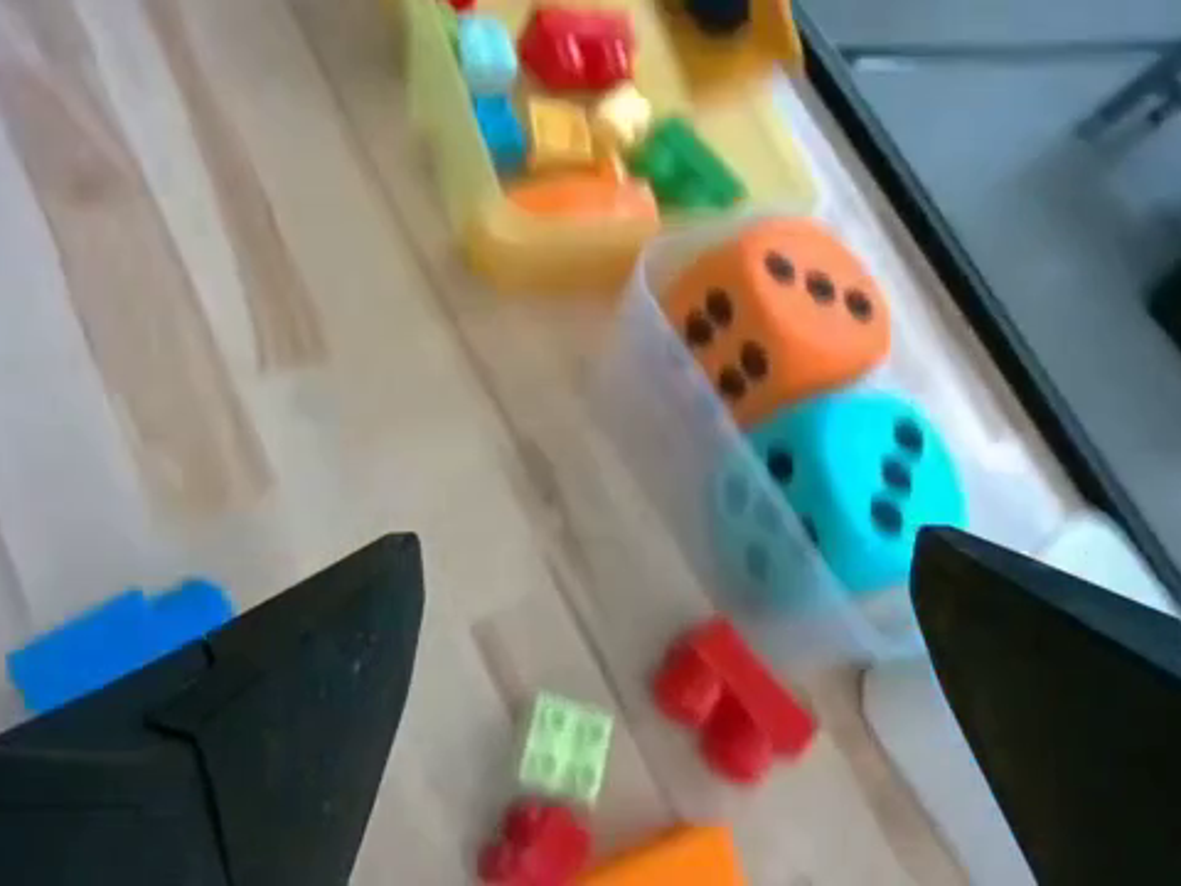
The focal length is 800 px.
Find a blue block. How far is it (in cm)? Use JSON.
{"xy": [119, 646], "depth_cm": 24.0}
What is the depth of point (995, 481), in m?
0.487
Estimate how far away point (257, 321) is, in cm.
33.3
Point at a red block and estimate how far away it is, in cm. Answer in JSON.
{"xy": [727, 695], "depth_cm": 32.5}
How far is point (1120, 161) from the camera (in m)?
2.619
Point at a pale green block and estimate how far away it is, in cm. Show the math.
Pixel: (562, 734)
Opposite edges: (527, 739), (606, 758)
Apparent size = √((606 - 527)² + (758 - 739)²) = 81 px
True size ≈ 3.1 cm
Distance from the camera = focal length · true size / apparent size = 800 · 3.1 / 81 = 30.6 cm
